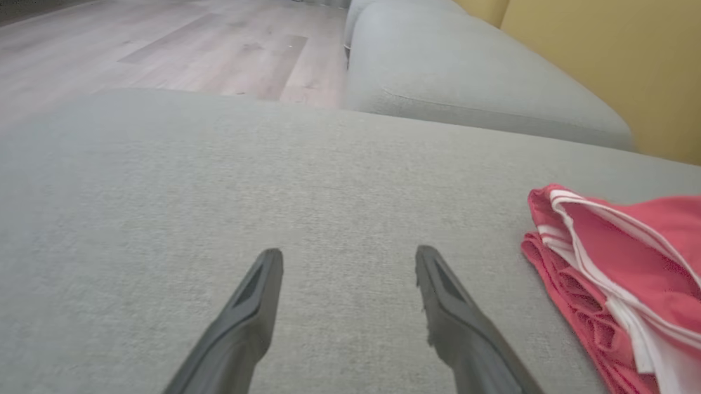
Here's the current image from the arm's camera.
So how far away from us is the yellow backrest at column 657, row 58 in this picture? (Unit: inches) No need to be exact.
~28 inches
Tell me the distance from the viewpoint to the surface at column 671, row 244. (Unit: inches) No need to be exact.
~9 inches
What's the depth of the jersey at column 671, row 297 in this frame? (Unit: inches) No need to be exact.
~7 inches
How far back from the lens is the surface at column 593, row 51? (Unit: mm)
~913 millimeters
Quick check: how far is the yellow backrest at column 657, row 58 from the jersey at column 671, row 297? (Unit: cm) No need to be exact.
~78 centimeters
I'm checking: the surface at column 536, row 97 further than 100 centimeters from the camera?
No
